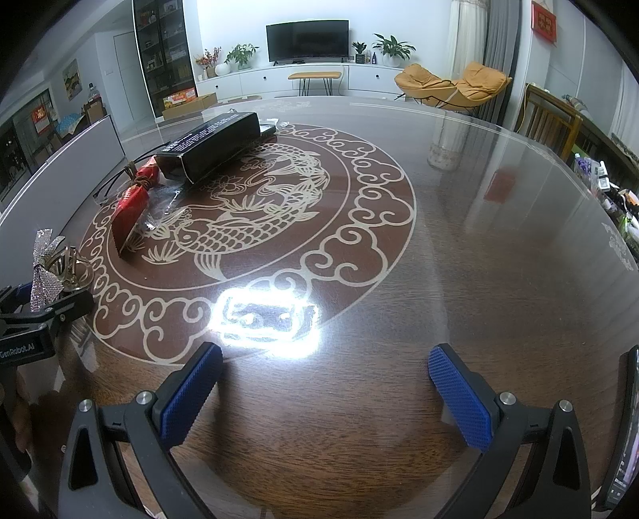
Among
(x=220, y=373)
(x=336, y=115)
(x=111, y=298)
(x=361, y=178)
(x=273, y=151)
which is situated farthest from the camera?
(x=336, y=115)

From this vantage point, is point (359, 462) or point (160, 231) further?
point (160, 231)

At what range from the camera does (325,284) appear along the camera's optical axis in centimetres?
14.9

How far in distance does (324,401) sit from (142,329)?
0.125m

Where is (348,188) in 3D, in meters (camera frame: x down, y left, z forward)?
(-0.076, -0.023, 0.207)

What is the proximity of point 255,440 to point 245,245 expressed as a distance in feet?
0.414

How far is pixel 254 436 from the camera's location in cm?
9.8

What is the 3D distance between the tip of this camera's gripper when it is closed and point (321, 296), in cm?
2.8

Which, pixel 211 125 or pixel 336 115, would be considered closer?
pixel 211 125

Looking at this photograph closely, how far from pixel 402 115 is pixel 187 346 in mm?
445

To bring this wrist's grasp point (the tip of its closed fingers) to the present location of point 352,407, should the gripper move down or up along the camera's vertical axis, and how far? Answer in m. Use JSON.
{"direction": "down", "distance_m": 0.027}

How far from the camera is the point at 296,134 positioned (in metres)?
0.285

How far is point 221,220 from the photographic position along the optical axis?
186mm

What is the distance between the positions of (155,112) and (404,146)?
3866mm

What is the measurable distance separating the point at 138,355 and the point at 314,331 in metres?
0.115

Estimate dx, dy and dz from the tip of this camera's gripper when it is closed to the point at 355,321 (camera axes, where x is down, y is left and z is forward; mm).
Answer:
(-11, -17, 5)

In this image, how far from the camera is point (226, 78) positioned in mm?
2014

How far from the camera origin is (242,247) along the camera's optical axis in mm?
168

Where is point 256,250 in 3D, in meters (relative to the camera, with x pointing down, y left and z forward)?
(-0.017, 0.045, 0.166)

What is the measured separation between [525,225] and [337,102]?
38.9 centimetres

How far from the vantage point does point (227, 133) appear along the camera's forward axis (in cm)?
20.7

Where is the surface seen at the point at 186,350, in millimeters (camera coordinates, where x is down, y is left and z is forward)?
(44, 79, 124)

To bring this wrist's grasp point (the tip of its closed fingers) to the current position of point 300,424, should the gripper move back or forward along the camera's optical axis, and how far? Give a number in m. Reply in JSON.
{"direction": "back", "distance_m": 0.027}

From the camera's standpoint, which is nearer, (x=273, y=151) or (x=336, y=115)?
(x=273, y=151)

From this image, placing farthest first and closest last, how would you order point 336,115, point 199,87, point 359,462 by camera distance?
point 199,87 > point 336,115 > point 359,462

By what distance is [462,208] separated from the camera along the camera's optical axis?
193 mm

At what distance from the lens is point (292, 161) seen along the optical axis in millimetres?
237
